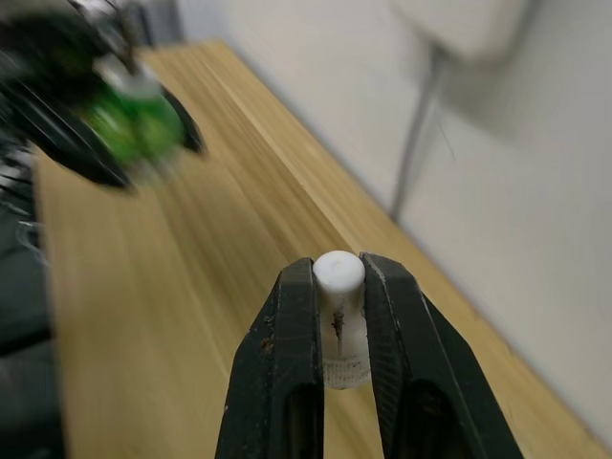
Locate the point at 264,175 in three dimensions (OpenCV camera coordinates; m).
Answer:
(-0.047, -0.062, 0.427)

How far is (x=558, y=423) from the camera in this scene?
0.270m

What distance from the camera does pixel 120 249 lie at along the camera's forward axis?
13.79 inches

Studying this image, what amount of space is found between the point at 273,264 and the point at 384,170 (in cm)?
18.5

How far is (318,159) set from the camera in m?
0.451

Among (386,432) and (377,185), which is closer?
(386,432)

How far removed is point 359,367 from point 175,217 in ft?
1.043

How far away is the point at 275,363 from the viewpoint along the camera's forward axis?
62 millimetres

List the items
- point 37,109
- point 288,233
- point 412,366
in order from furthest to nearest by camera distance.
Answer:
point 288,233
point 37,109
point 412,366

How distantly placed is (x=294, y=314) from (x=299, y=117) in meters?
0.501

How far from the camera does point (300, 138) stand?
0.478 m

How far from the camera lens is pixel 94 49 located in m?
0.184

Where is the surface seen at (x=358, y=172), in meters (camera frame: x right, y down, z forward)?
(0.063, -0.069, 0.451)

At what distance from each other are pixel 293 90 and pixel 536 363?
0.473 m

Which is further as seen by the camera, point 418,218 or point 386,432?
point 418,218

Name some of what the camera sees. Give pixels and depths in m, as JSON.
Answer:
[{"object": "small white cap", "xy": [339, 272], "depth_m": 0.092}]

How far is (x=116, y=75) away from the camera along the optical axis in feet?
0.618

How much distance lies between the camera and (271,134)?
1.583ft
